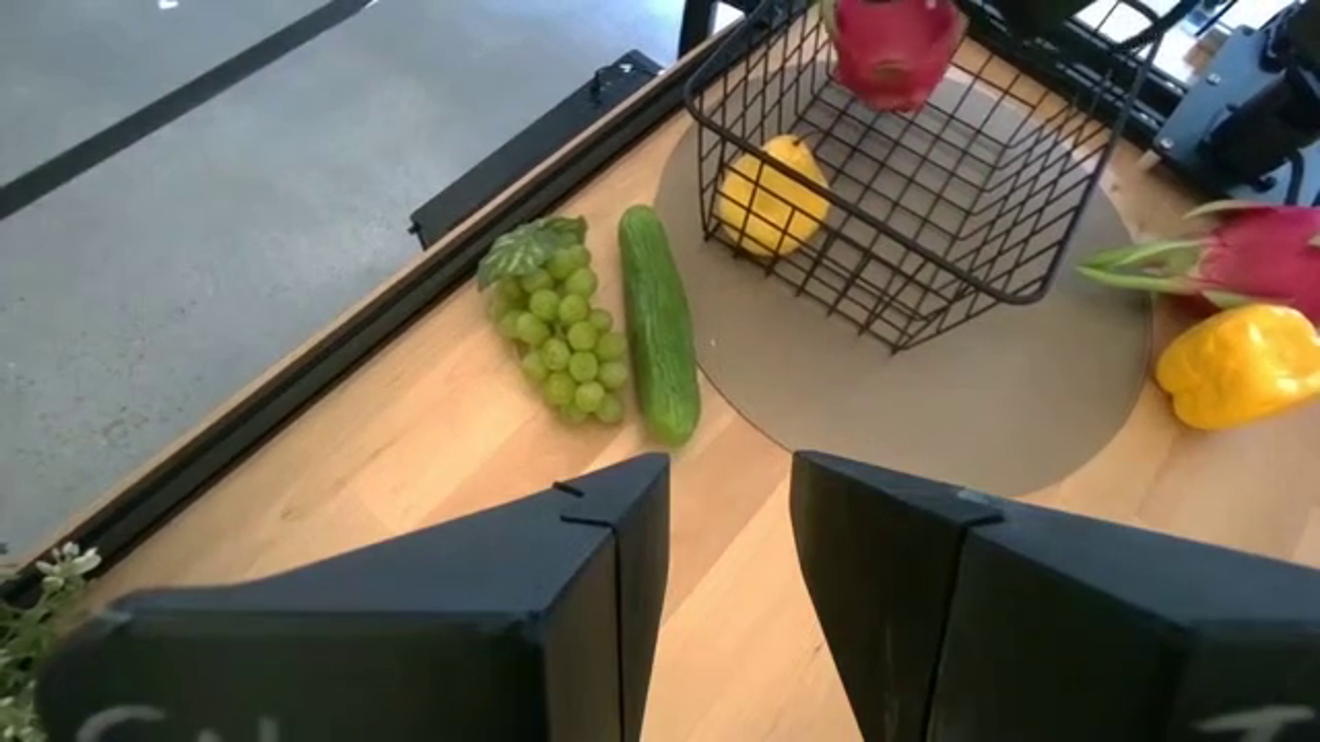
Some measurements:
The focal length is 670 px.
Question: Does a 60 millimeters opening suffice to grasp the cucumber seen at [652, 285] across its width?
Answer: yes

Question: Tell me how far it is between the pink dragon fruit seen at [896, 38] and the yellow lemon seen at [772, 229].
Answer: 136 millimeters

Question: Can you tell how far the pink dragon fruit seen at [896, 38] is from the camera?
Answer: 405 millimeters

